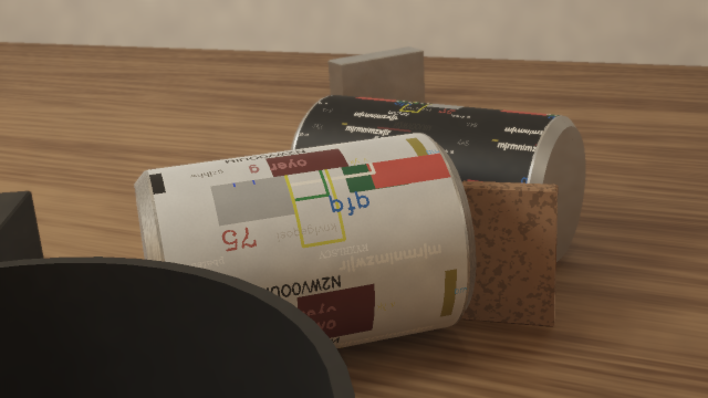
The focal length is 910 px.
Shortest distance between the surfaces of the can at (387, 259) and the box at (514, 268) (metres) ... 0.005 metres
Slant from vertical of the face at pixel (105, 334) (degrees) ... 5 degrees
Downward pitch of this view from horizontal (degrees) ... 20 degrees
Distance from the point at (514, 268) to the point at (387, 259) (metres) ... 0.062 metres
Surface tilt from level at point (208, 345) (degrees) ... 86 degrees
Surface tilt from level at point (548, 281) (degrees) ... 89 degrees
